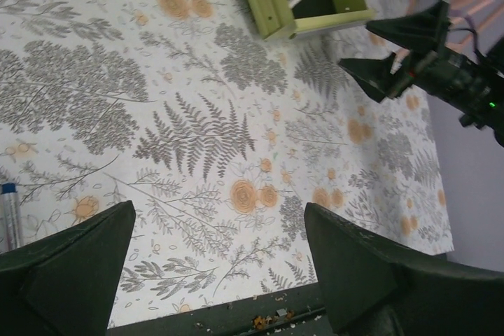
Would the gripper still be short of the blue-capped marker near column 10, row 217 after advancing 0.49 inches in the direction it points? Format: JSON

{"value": true}

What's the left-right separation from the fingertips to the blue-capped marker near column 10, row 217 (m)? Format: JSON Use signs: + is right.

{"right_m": -0.149}

